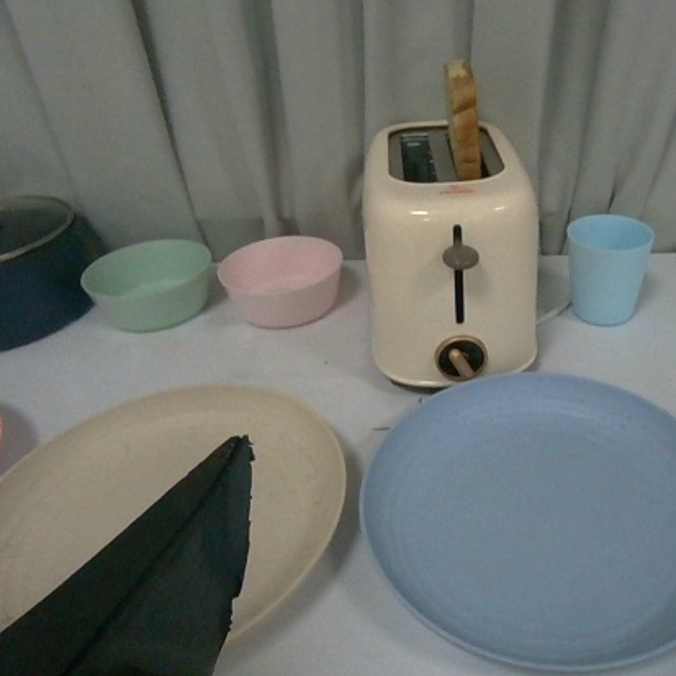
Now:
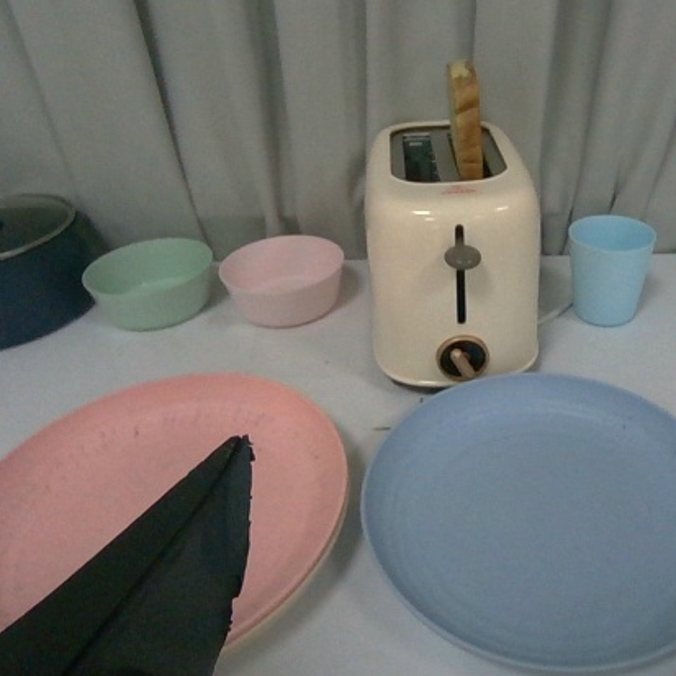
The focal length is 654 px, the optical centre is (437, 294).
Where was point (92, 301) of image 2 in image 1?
[91, 303]
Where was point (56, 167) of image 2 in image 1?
[54, 169]
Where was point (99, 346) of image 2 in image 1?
[97, 347]
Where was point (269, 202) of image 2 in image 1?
[267, 203]
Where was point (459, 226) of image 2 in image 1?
[456, 226]
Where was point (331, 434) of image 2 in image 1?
[330, 435]
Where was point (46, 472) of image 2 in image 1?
[45, 473]
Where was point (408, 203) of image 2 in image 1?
[406, 204]
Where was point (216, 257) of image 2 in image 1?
[215, 258]
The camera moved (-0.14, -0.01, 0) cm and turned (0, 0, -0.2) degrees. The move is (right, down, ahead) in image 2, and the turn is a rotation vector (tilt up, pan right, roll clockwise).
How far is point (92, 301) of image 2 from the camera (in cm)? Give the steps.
In image 1: (91, 303)
Lens distortion: small
With the camera's turn undone = (91, 303) rotated by (0, 0, 0.2) degrees = (91, 302)
Disparity in x = 91 - 92 = -1 px, too small to triangulate
Depth ~ 66.5 cm
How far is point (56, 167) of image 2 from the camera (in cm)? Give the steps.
In image 1: (54, 169)
Lens distortion: small
With the camera's turn undone = (54, 169) rotated by (0, 0, 0.2) degrees = (54, 168)
Disparity in x = 54 - 56 = -2 px, too small to triangulate
Depth ~ 65.8 cm
